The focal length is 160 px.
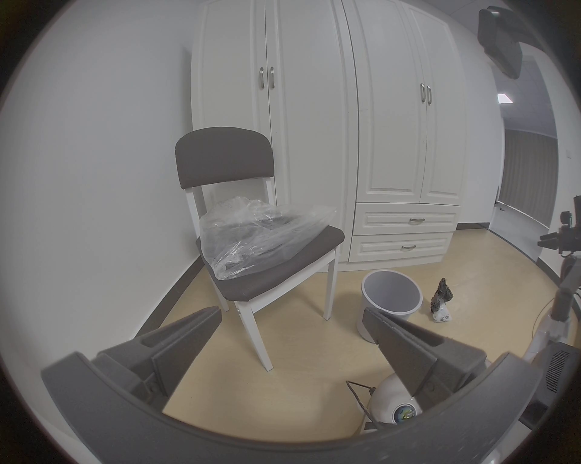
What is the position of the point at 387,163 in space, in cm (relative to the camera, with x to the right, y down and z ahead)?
(47.4, -33.9, 65.5)

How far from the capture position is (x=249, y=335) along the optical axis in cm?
33.8

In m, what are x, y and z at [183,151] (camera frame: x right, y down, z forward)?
(-0.346, -0.264, 0.409)

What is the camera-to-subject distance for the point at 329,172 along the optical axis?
2.279 ft

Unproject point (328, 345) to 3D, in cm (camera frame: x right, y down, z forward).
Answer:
(15.2, 45.0, 53.4)

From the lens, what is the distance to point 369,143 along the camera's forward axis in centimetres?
62.3

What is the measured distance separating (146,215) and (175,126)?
23.26 inches

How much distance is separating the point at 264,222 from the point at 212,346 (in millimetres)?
568

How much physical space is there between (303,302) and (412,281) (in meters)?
0.513

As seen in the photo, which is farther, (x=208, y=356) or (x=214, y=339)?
(x=214, y=339)

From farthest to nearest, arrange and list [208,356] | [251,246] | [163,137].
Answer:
[163,137]
[208,356]
[251,246]

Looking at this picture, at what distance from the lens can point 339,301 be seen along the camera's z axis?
0.738 meters

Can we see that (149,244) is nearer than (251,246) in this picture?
No

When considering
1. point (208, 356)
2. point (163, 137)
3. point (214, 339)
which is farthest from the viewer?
point (163, 137)

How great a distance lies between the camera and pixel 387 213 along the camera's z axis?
758mm

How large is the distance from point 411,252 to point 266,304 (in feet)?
3.269

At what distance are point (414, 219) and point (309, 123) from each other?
762 mm

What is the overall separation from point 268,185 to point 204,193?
36.7 cm

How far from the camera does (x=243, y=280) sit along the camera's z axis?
276mm

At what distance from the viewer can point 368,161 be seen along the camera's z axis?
2.160ft

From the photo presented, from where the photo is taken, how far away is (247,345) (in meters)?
0.547

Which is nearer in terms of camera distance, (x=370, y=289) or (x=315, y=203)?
(x=370, y=289)

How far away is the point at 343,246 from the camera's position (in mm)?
866
